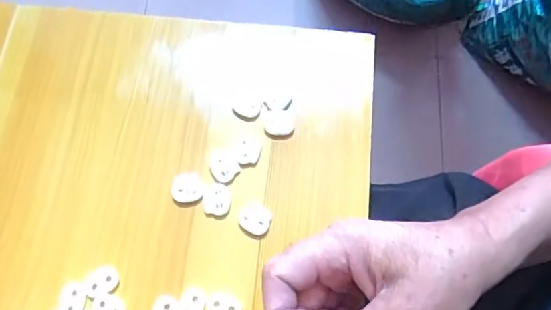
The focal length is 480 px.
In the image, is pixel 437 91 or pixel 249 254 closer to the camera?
pixel 249 254

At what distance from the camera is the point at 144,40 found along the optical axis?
387 mm

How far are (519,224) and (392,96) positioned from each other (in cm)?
71.3

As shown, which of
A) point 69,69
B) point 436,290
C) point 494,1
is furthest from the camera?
point 494,1

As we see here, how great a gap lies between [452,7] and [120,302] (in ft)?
2.931

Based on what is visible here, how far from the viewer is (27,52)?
375mm

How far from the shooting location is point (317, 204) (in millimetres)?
352

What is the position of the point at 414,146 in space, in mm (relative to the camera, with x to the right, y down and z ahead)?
(292, -18, 1015)

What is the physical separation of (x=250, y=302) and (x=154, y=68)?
19.2cm

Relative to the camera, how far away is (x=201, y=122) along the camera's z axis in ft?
1.207

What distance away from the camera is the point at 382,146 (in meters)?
1.021

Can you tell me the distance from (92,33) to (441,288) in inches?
12.29

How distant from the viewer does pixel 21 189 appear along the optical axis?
348 mm

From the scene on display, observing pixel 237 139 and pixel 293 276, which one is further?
pixel 237 139

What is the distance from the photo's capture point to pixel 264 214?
13.52 inches

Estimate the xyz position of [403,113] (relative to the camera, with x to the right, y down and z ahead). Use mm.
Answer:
(259, -85, 980)

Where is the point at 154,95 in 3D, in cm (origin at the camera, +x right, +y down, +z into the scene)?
(-9.3, -4.6, 37.5)

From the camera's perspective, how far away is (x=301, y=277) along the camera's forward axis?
263mm

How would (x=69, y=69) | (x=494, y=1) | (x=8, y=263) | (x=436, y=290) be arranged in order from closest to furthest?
(x=436, y=290) < (x=8, y=263) < (x=69, y=69) < (x=494, y=1)

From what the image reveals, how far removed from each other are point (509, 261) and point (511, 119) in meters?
0.785

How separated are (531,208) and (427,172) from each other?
0.775 meters

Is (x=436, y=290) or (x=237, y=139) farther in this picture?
(x=237, y=139)

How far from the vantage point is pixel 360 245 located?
0.860 ft
